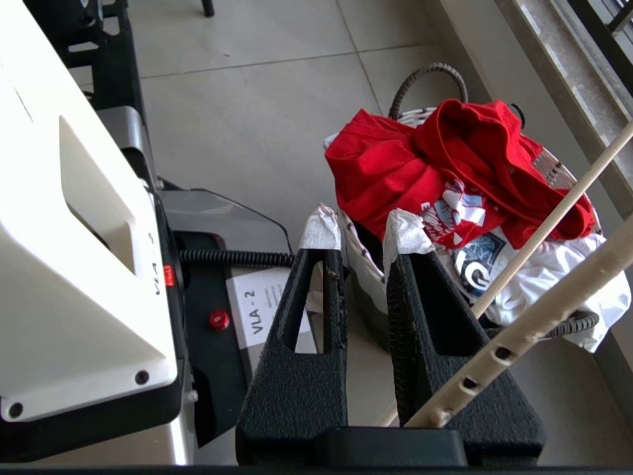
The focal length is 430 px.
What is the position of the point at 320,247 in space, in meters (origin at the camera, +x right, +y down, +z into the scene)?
(0.001, 0.002, 0.103)

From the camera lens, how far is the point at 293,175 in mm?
1002

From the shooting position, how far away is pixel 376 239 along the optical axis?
59.3 cm

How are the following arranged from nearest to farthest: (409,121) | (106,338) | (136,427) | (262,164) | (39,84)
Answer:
(39,84), (106,338), (136,427), (409,121), (262,164)

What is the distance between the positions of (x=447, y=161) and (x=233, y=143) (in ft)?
1.99

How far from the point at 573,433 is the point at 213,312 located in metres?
0.71

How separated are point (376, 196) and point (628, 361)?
2.023 ft

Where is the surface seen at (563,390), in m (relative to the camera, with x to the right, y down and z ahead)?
(0.488, 0.303, 0.837)

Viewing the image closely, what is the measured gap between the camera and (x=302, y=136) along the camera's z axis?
1.05 m

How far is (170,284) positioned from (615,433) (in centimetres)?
86.6

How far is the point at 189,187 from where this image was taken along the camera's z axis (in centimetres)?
97.4

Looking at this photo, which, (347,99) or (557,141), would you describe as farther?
(347,99)

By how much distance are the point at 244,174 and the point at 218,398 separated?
1.823 ft

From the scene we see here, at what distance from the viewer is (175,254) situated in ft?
1.76

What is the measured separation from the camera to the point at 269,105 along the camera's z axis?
108.2cm

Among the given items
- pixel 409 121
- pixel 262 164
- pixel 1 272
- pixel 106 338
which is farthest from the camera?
pixel 262 164

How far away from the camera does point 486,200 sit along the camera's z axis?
0.57 meters

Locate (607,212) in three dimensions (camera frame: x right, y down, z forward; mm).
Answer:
(524, -46, 762)

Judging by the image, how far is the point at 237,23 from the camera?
119.7 cm

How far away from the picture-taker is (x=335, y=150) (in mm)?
603

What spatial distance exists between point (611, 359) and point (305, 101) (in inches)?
34.77

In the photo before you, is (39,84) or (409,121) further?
(409,121)

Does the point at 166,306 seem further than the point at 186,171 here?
No
